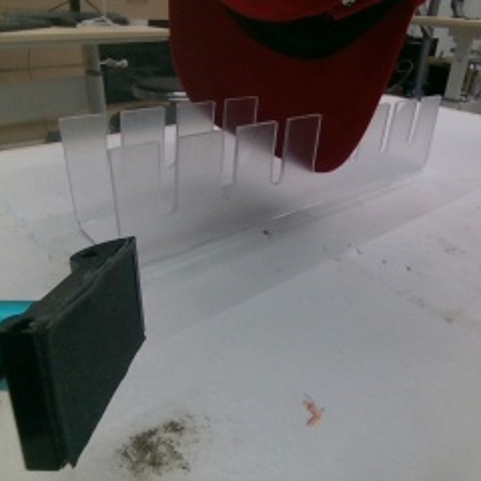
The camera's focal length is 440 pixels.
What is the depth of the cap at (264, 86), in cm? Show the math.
Real span ≈ 13.4 cm
Edges: (183, 86), (385, 86)
Span in pixels = 385 - 183 = 202 px
Depth = focal length · real span / span in pixels = 440 · 13.4 / 202 = 29.2 cm
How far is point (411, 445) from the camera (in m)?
0.152
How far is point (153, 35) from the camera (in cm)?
155.6
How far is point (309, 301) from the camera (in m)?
0.221
